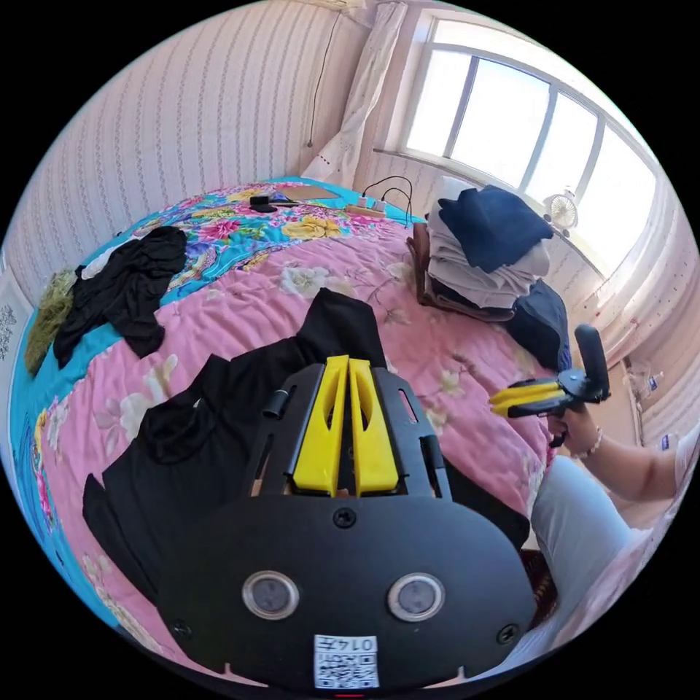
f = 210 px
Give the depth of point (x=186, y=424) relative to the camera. 0.219 m
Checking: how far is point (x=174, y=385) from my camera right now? 0.249 m
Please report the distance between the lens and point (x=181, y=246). 0.448 m
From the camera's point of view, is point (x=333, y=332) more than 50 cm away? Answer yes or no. no
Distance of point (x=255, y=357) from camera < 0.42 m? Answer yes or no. yes
